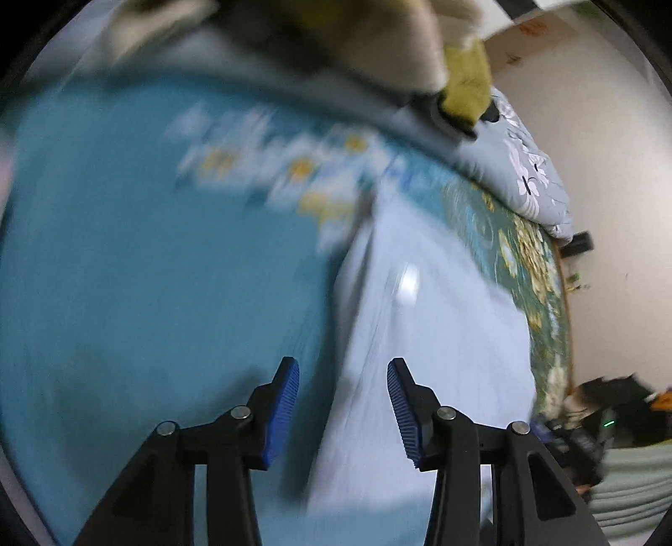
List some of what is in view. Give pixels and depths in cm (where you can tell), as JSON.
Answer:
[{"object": "white wall", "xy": [608, 168]}, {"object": "pale blue garment", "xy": [423, 336], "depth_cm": 20.7}, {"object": "grey floral quilt", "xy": [524, 168], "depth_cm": 45.7}, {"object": "teal floral bedsheet", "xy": [126, 273], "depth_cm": 10.6}]

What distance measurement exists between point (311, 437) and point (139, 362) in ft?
0.37

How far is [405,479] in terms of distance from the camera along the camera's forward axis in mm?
168

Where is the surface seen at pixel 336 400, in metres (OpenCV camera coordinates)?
(-0.002, 0.070, 0.157)

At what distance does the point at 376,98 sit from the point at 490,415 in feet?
1.19

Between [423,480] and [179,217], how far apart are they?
0.913ft

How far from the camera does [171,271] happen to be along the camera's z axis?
0.12 meters

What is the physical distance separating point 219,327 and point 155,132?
0.15 metres

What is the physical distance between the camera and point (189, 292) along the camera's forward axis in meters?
0.13

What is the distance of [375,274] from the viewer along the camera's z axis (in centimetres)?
18.9

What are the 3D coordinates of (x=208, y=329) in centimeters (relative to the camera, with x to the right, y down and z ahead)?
(-7.2, 2.0, 12.8)

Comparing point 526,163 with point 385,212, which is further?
point 526,163

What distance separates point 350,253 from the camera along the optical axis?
0.614 feet

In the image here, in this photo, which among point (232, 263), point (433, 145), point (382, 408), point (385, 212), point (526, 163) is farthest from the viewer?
point (526, 163)

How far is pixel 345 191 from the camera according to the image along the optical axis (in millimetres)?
200

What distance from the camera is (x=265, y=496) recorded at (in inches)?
4.66

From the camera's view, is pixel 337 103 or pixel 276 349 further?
pixel 337 103

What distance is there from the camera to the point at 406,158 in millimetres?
258
